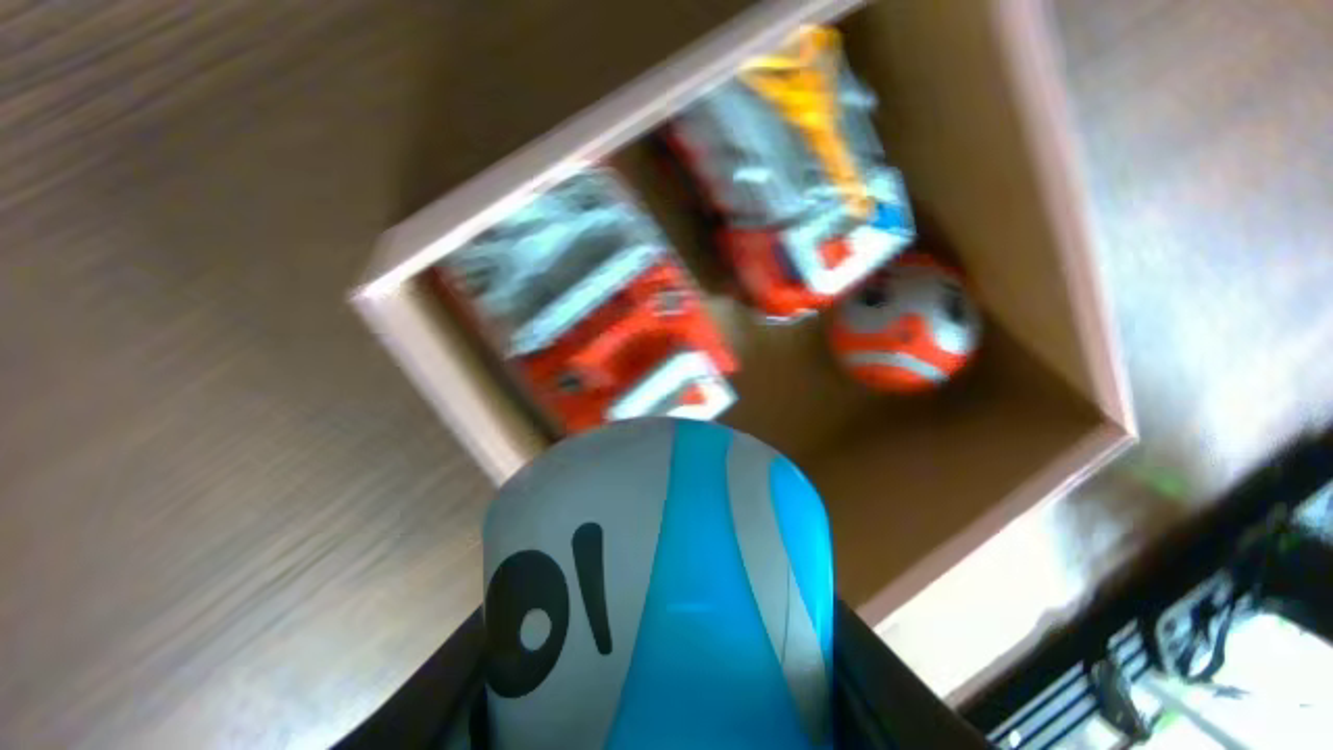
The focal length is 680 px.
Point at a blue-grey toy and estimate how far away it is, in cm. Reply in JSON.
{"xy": [657, 544], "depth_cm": 7.0}
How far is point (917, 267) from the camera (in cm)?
26.6
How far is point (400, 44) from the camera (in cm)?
22.6
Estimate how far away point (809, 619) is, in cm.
7.1
